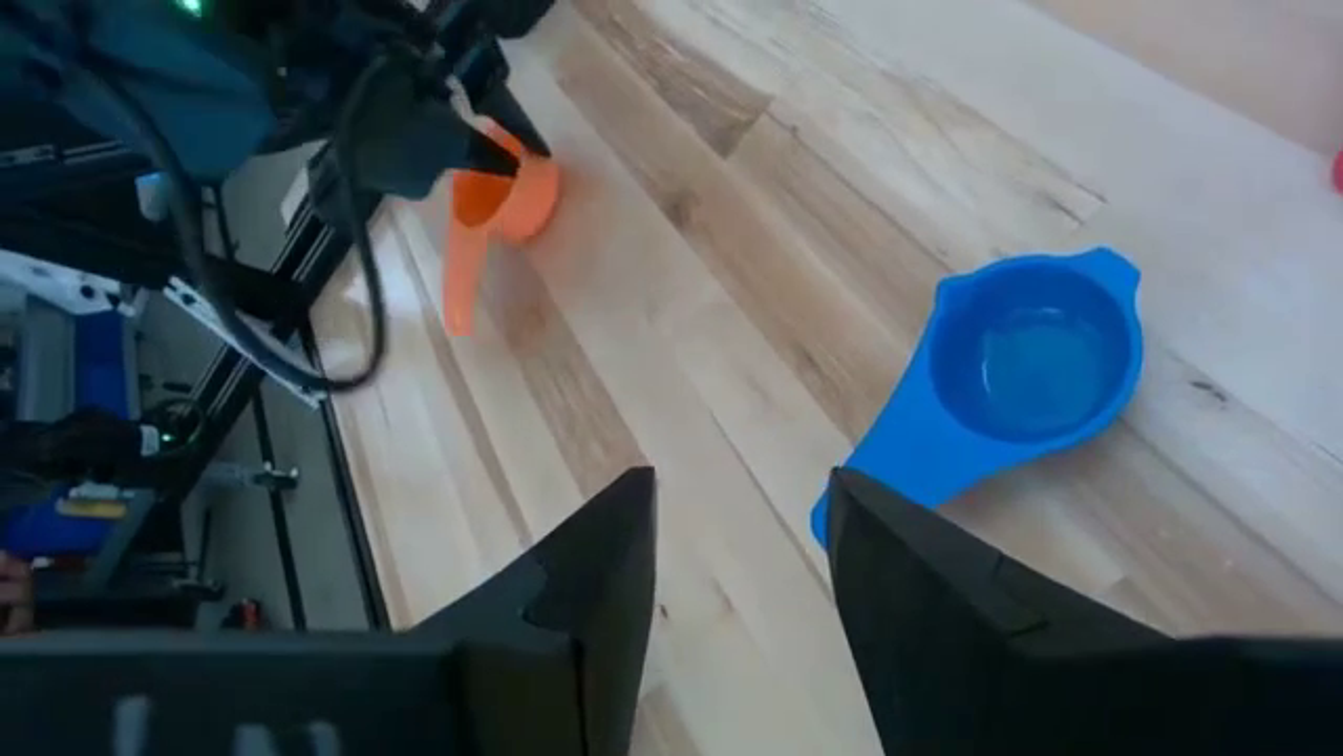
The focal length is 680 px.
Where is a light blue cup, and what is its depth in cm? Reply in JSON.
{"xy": [1018, 381], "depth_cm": 24.7}
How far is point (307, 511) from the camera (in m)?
2.240
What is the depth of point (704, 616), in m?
0.311
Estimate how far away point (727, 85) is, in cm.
37.3
